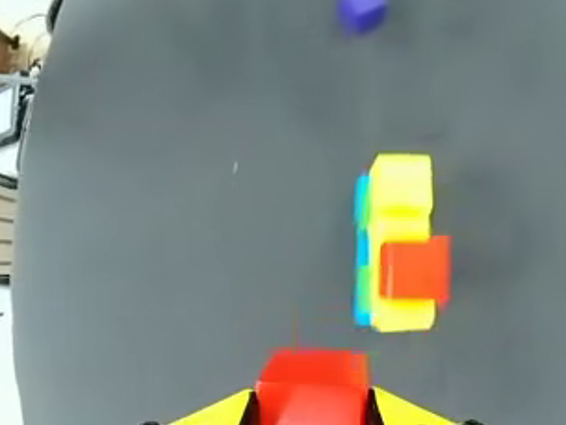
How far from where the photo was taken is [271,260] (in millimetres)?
297

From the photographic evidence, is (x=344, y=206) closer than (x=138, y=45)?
Yes

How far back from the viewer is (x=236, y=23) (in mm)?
329

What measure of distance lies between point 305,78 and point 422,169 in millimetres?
152

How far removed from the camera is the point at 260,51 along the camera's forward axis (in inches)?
12.71

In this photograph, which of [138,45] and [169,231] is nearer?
[169,231]

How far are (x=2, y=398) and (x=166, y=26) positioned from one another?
129.2 cm

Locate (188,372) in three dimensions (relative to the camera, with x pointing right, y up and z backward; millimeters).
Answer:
(-78, -125, -289)

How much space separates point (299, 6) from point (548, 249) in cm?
31.1

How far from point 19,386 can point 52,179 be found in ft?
0.675

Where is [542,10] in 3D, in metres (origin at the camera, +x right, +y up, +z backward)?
(0.269, 0.230, -0.314)

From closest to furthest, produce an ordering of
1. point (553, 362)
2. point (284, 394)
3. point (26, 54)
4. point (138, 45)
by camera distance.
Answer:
point (284, 394), point (553, 362), point (138, 45), point (26, 54)

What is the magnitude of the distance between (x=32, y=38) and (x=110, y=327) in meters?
1.492

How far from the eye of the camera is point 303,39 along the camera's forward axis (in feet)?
1.056

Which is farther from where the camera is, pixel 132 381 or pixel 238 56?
pixel 238 56

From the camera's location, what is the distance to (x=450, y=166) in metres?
0.298

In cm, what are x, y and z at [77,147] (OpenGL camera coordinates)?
(-19.0, 6.3, -32.4)

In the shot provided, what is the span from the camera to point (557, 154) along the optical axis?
0.293 metres

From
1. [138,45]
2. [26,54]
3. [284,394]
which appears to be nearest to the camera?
[284,394]

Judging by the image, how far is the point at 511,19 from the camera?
0.314 meters

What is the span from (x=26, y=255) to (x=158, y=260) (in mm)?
145

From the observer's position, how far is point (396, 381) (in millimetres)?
277

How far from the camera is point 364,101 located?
310mm
